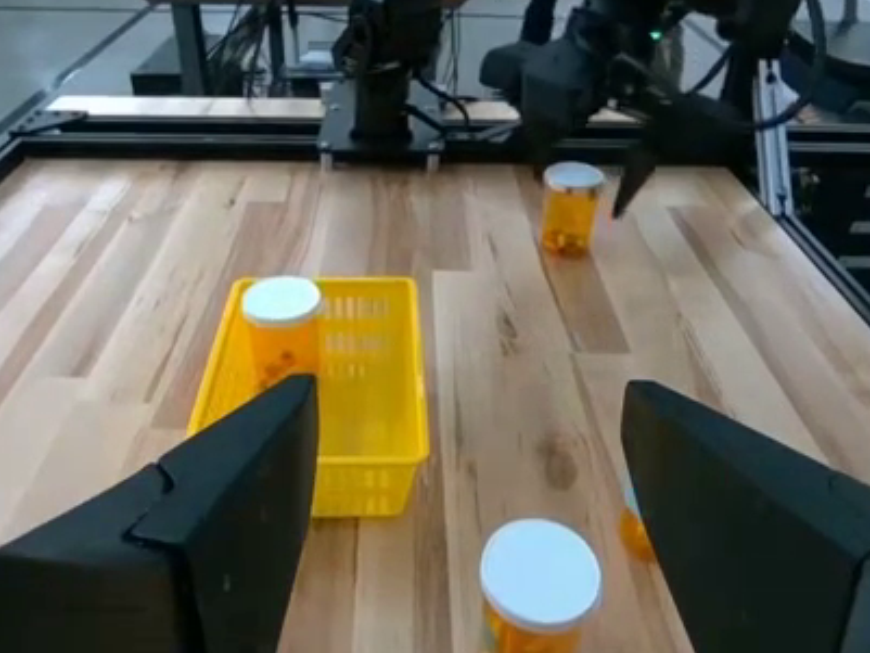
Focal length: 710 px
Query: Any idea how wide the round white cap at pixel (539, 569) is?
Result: approximately 4.5 centimeters
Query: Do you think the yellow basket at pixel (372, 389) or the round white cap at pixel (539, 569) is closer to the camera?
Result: the round white cap
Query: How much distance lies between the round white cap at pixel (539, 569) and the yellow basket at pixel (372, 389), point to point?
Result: approximately 19.4 centimeters
